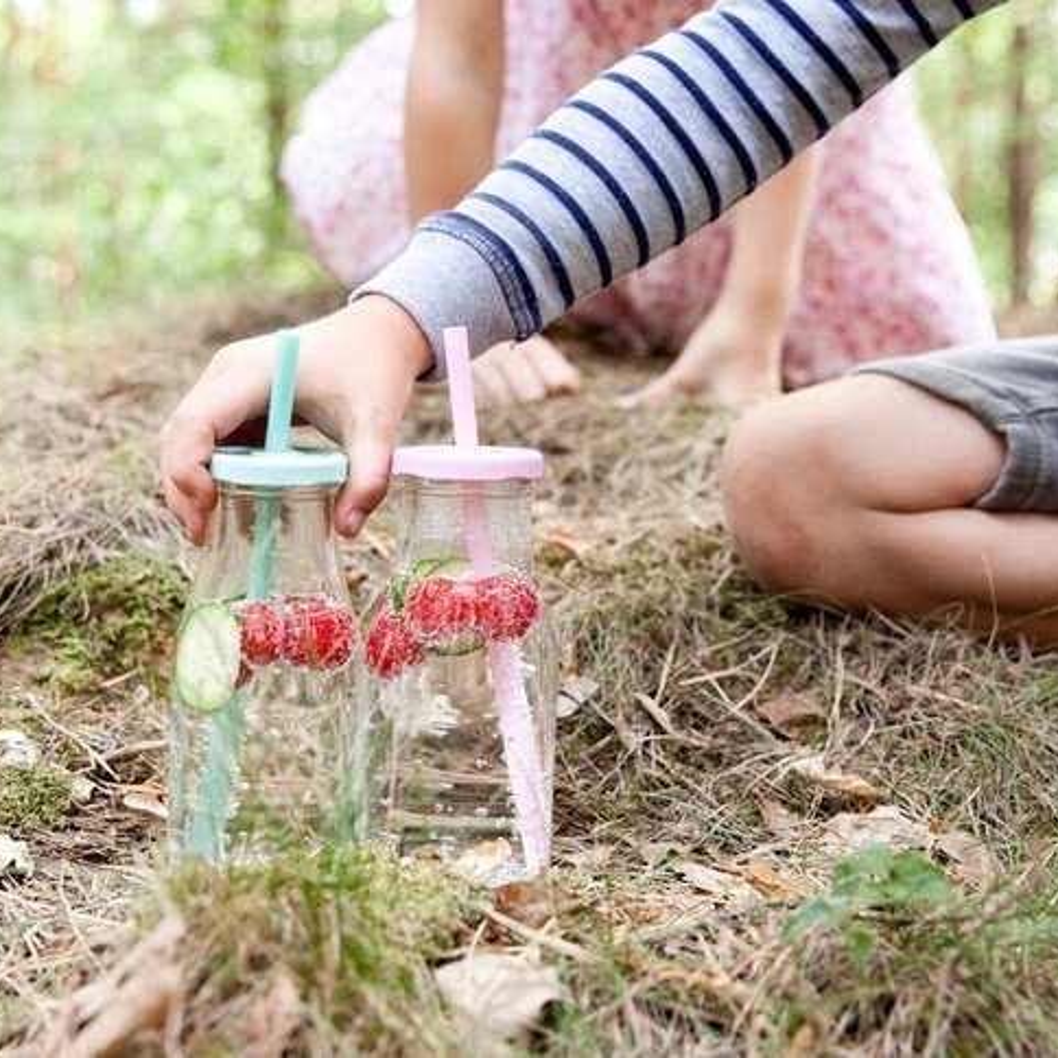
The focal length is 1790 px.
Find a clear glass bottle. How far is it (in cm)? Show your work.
Location: (464, 676)
Endpoints: (460, 457), (477, 877)
Apparent size = sqrt((477 - 460)**2 + (877 - 457)**2) = 420 px
Physical size ~ 15.5 cm
Distance from the camera = focal length * physical size / apparent size = 1790 * 15.5 / 420 = 66.1 cm
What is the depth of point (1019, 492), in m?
0.82
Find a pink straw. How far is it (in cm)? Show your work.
Location: (506, 648)
Endpoints: (449, 328), (541, 871)
Apparent size = sqrt((541 - 449)**2 + (871 - 328)**2) = 551 px
Physical size ~ 20.3 cm
Distance from the camera = focal length * physical size / apparent size = 1790 * 20.3 / 551 = 65.9 cm
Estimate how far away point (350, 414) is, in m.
0.64
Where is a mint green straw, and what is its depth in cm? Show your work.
Location: (256, 589)
Endpoints: (204, 855), (291, 331)
Apparent size = sqrt((291 - 204)**2 + (855 - 331)**2) = 531 px
Physical size ~ 19.1 cm
Distance from the camera = focal length * physical size / apparent size = 1790 * 19.1 / 531 = 64.4 cm
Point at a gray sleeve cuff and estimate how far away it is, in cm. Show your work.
Location: (447, 294)
Endpoints: (396, 259), (512, 339)
Apparent size = sqrt((512 - 396)**2 + (339 - 259)**2) = 141 px
Physical size ~ 5.3 cm
Distance from the camera = focal length * physical size / apparent size = 1790 * 5.3 / 141 = 67.3 cm
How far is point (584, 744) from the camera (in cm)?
80.3
